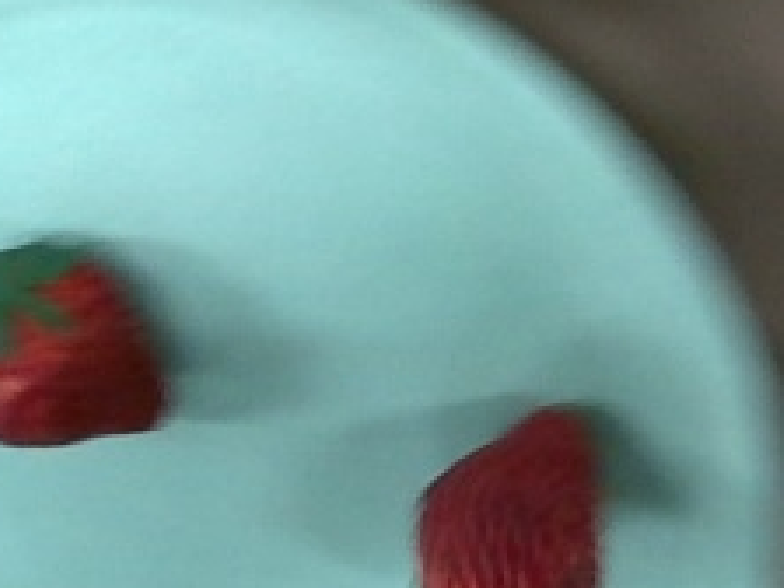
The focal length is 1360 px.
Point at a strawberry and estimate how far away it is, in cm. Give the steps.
Pixel: (509, 516)
Opposite edges: (418, 533), (600, 533)
Size in the image = 600 - 418 = 182 px
Actual size ≈ 2.8 cm
Distance from the camera = focal length × actual size / size in the image = 1360 × 2.8 / 182 = 20.9 cm
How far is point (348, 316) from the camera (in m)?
0.22
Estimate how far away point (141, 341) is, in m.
0.22
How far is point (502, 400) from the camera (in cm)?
21.9
